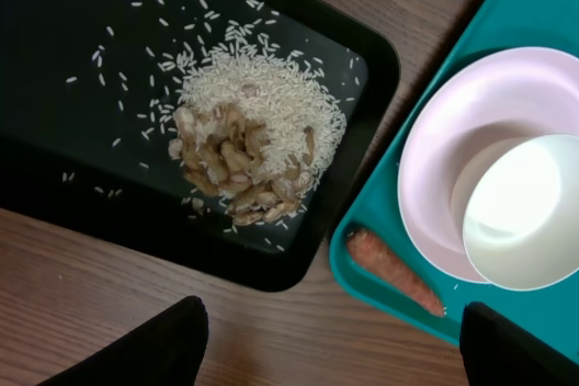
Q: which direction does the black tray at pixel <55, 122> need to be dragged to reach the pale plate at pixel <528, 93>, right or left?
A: Right
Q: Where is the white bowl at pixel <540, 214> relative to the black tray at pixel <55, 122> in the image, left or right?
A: Right
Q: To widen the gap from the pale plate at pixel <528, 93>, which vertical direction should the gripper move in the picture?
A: Down
